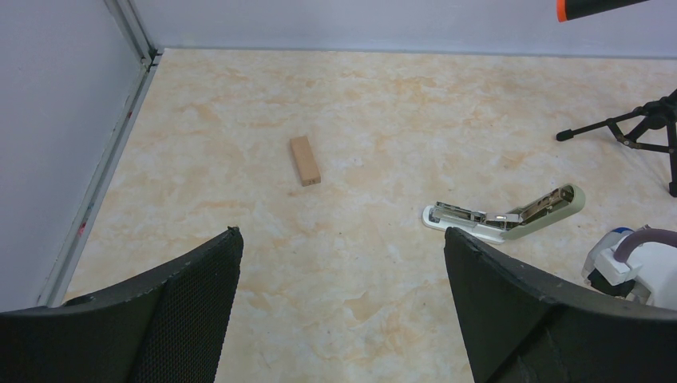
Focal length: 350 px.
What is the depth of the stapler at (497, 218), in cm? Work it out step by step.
Physical size ≈ 16.2 cm
Edges: (431, 228), (583, 207)
Size in the image = √((583 − 431)² + (228 − 207)²) = 153 px
Distance from the camera = focal length × physical size ÷ size in the image = 350 × 16.2 ÷ 153 = 37.1 cm
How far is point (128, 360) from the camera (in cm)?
6.8
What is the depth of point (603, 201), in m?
0.474
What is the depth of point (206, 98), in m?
0.548
